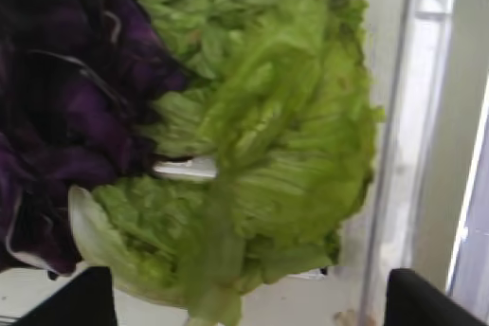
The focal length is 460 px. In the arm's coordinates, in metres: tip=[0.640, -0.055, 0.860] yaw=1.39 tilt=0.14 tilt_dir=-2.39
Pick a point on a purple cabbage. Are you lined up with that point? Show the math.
Purple cabbage: pixel (31, 105)
Spot straight below the gripper: (264, 228)
Gap right in the picture ≈ -0.083 m
Gap up in the picture ≈ 0.042 m
Picture right, in the arm's axes = (cos(yaw), sin(yaw)) = (cos(1.39), sin(1.39)) = (0.180, 0.984)
Picture up, in the arm's axes = (-sin(yaw), cos(yaw)) = (-0.984, 0.180)
Move = gap right × picture right + gap up × picture up = -0.083 × (0.180, 0.984) + 0.042 × (-0.984, 0.180) = (-0.056, -0.074) m
New position = tip + move = (0.640, -0.055) + (-0.056, -0.074) = (0.584, -0.129) m
Distance to move = √((-0.056)² + (-0.074)²) = 0.093 m
Lined up (within 0.02 m)? 0.093 ≥ 0.02, so no
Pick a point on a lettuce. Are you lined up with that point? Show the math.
Lettuce: pixel (258, 144)
Spot straight below the gripper: (264, 228)
Gap right in the picture ≈ -0.003 m
Gap up in the picture ≈ 0.029 m
Picture right, in the arm's axes = (cos(yaw), sin(yaw)) = (cos(1.39), sin(1.39)) = (0.180, 0.984)
Picture up, in the arm's axes = (-sin(yaw), cos(yaw)) = (-0.984, 0.180)
Move = gap right × picture right + gap up × picture up = -0.003 × (0.180, 0.984) + 0.029 × (-0.984, 0.180) = (-0.029, 0.002) m
New position = tip + move = (0.640, -0.055) + (-0.029, 0.002) = (0.611, -0.053) m
Distance to move = √((-0.029)² + 0.002²) = 0.029 m
Lined up (within 0.02 m)? 0.029 ≥ 0.02, so no
